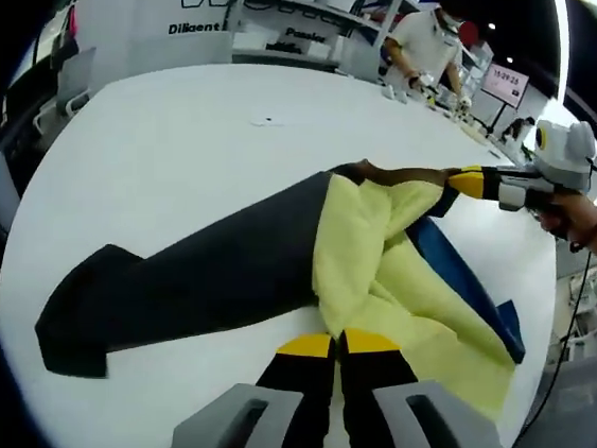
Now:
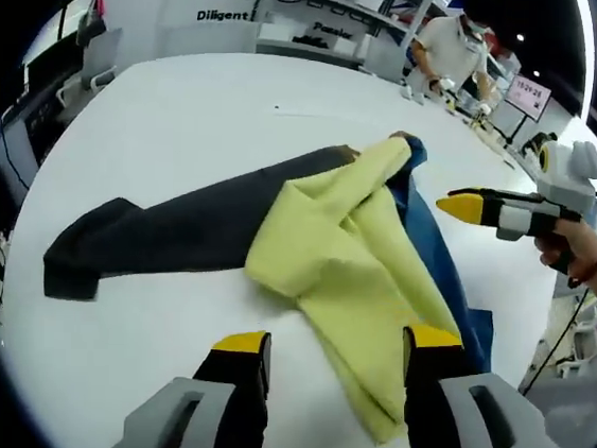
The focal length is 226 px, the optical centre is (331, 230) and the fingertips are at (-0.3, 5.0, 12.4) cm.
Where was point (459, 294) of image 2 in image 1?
[482, 293]
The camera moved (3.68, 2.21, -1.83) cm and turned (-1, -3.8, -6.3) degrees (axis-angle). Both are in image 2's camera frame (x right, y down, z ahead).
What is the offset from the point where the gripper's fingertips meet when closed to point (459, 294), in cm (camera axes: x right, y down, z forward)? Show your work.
In image 1: (482, 293)
Lens distortion: too large to triangulate
Depth by eye ~ 21.0 cm
Right of the camera ~ 14.0 cm
Down from the camera ~ 7.0 cm
Offset = (right, down, depth) - fingertips = (14.0, 7.0, 21.0) - (-0.3, 5.0, 12.4) = (14.3, 2.0, 8.6) cm
Is that point where the fingertips would close? no
